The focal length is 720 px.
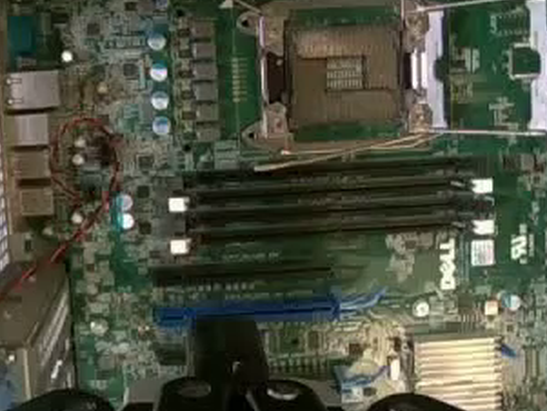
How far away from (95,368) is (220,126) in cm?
14.0

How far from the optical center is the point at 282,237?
36.8cm

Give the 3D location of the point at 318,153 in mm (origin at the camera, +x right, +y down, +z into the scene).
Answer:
(22, -26, 364)

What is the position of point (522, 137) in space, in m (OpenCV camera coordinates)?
(0.125, -0.035, 0.383)

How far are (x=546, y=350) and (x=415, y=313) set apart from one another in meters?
0.073

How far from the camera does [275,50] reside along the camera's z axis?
0.353 meters

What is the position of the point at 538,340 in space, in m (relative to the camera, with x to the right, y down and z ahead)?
(0.136, 0.069, 0.403)

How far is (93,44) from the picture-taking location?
34.1cm

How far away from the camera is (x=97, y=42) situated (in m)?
0.341

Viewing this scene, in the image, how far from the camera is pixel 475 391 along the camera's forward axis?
0.395m

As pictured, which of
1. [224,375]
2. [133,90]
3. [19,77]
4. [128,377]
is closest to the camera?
[224,375]

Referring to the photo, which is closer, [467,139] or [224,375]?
[224,375]

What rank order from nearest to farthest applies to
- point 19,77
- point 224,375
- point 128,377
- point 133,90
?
point 224,375, point 19,77, point 133,90, point 128,377

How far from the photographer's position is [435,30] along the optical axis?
357 mm

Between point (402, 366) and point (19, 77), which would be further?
point (402, 366)

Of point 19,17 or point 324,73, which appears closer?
point 19,17

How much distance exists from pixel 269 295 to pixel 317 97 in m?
0.103

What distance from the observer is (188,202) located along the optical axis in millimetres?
347

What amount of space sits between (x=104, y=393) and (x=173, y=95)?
15.8cm

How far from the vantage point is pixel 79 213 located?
1.134 ft

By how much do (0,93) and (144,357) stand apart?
6.08 inches

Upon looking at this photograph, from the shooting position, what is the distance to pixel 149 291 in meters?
0.365

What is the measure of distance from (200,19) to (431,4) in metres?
0.114
